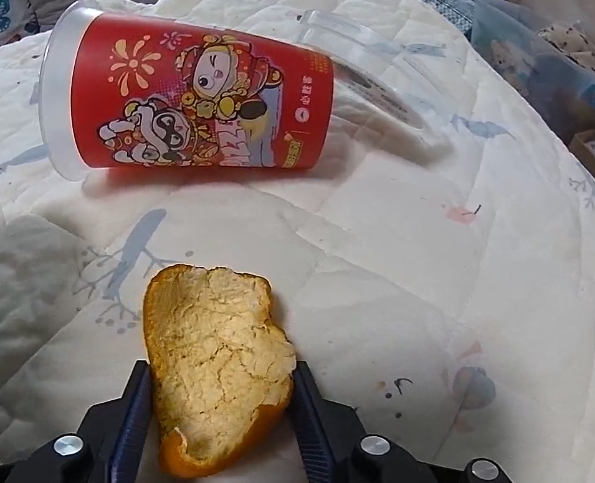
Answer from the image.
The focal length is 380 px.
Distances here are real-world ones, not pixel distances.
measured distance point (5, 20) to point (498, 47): 62.5 inches
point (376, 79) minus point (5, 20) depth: -30.3 inches
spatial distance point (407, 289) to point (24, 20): 61.1 inches
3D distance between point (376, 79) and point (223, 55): 2.6 inches
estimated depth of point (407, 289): 5.8 inches
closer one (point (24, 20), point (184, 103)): point (184, 103)
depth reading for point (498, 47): 32.1 inches
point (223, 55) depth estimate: 5.3 inches
